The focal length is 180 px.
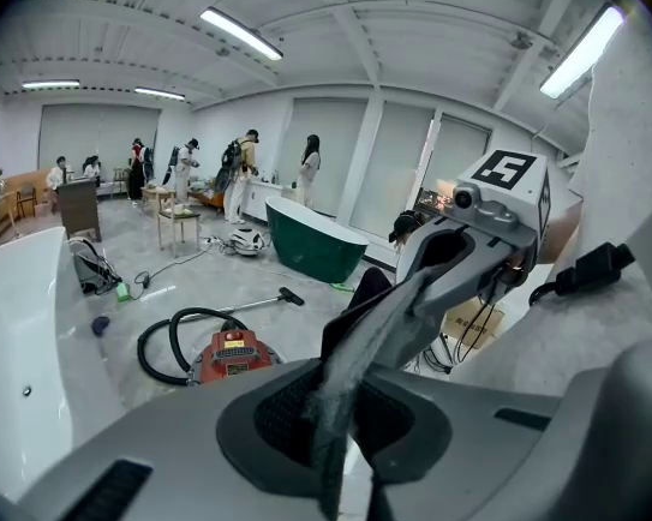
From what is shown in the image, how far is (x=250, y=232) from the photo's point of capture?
6.795ft

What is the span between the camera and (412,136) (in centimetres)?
232.9

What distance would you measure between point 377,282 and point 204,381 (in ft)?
3.79

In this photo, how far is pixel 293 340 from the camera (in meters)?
1.11

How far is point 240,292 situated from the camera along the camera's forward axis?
1412 mm

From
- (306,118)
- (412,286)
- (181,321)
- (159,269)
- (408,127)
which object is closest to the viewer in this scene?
(412,286)

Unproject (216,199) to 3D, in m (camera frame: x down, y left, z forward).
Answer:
(-1.318, 2.321, 3.460)

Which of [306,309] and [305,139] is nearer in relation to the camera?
[306,309]

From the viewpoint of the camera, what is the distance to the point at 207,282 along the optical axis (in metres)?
1.40

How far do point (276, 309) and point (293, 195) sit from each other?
227.2 centimetres

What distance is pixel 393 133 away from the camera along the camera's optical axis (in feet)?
8.01

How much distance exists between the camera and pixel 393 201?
267.9 cm

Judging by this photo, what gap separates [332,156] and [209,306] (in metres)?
2.94

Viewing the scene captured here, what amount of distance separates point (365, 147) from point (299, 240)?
1.99 meters

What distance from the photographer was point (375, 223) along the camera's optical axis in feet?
9.46

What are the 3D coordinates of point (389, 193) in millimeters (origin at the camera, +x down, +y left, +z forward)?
(-1054, -991, 2683)

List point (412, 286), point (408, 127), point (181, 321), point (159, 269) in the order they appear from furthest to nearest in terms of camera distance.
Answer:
1. point (408, 127)
2. point (159, 269)
3. point (181, 321)
4. point (412, 286)

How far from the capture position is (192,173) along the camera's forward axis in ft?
14.53

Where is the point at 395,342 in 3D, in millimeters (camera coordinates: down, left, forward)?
(62, -53, 124)

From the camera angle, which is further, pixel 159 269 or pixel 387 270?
pixel 387 270

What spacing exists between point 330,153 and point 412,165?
1377 millimetres

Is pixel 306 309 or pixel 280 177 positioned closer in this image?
pixel 306 309

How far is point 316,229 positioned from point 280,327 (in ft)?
3.08
